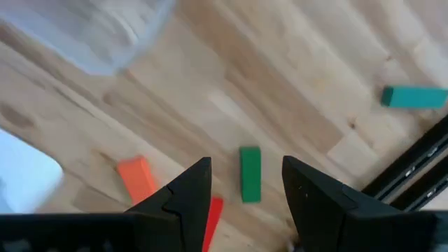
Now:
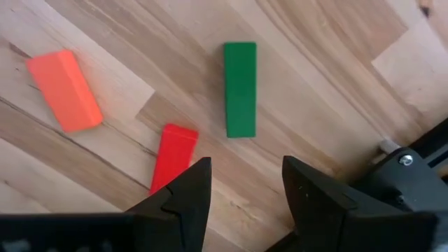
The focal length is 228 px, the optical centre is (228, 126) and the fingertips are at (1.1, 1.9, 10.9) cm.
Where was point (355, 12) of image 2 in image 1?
[314, 128]
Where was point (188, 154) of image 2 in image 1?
[218, 215]
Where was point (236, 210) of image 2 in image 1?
[247, 247]
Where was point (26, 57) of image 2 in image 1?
[113, 161]
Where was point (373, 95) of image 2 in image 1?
[330, 171]
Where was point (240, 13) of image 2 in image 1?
[248, 130]
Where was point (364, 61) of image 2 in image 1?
[323, 153]
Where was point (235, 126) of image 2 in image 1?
[247, 193]
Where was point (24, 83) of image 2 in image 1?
[110, 177]
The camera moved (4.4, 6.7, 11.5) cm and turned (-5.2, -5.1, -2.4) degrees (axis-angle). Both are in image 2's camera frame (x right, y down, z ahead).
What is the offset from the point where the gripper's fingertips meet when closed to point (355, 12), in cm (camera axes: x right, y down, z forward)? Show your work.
Same point in image 1: (314, 128)
Lens distortion: small
Corrected for the turn = (314, 128) rotated by (5.2, 5.1, 2.4) degrees = (339, 111)
Shift in y = 111 - 12 = 99 px
Pixels from centre = 111 - 126 = -15 px
Depth = (focal length * move down - pixels from centre * move ahead) / shift = (228 * 6.7 - (-15) * 11.5) / 99 = (1527.6 - (-172.5)) / 99 = 1700.1 / 99 = 17.2 cm
Right of the camera: about 9.7 cm
Down from the camera: about -8.7 cm
From the fingertips = (right, down, depth) - fingertips = (9.7, -8.7, 17.2) - (1.1, 1.9, 10.9) = (8.6, -10.6, 6.3) cm
Between the fingers? no
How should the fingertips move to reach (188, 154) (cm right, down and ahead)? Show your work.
Same point in image 1: (218, 215)
Lens distortion: small
Corrected for the turn = (218, 215) rotated by (5.2, 5.1, 2.4) degrees = (235, 192)
Shift in x = 235 - 188 = 47 px
Pixels from centre = 235 - 228 = 7 px
Depth = (focal length * move right - pixels from centre * move ahead) / shift = (228 * 4.4 - 7 * 11.5) / 47 = (1003.2 - 80.5) / 47 = 922.7 / 47 = 19.6 cm
Right of the camera = (x - centre x) * depth / focal length = (188 - 228) * 19.6 / 228 = -3.4 cm
Down from the camera = (y - centre y) * depth / focal length = (154 - 126) * 19.6 / 228 = 2.4 cm
From the fingertips = (right, down, depth) - fingertips = (-3.4, 2.4, 19.6) - (1.1, 1.9, 10.9) = (-4.5, 0.5, 8.7) cm
Between the fingers? no
